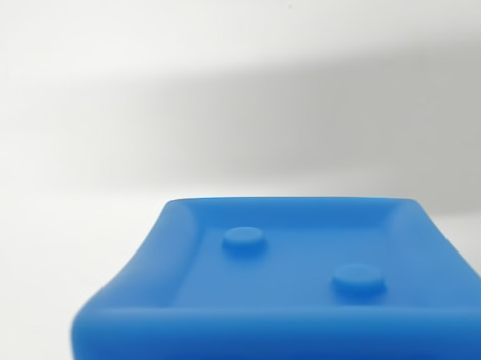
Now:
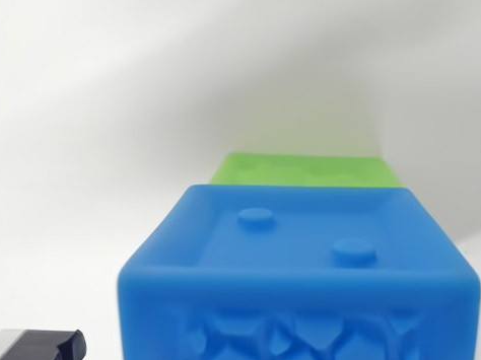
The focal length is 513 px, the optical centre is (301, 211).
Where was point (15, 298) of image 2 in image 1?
[41, 355]
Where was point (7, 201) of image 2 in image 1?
[65, 288]
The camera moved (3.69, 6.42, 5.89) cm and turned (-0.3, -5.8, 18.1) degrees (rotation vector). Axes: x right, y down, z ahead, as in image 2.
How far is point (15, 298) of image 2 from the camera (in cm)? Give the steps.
Same point in image 1: (41, 355)
Lens distortion: small
Corrected for the turn = (41, 355) rotated by (0.3, 5.8, -18.1) degrees = (157, 409)
Parallax in x = 157 - 15 = 142 px
Pixels from centre = 157 - 301 = -144 px
Depth = (focal length * move right - pixels from centre * move ahead) / parallax = (513 * 3.69 - (-144) * 5.89) / 142 = (1892.97 - (-848.16)) / 142 = 2741.13 / 142 = 19.3 cm
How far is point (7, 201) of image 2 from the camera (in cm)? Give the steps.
Same point in image 1: (65, 288)
Lens distortion: small
Corrected for the turn = (65, 288) rotated by (0.3, 5.8, -18.1) degrees = (158, 341)
Parallax in x = 158 - 7 = 151 px
Pixels from centre = 158 - 301 = -143 px
Depth = (focal length * move right - pixels from centre * move ahead) / parallax = (513 * 3.69 - (-143) * 5.89) / 151 = (1892.97 - (-842.27)) / 151 = 2735.24 / 151 = 18.1 cm
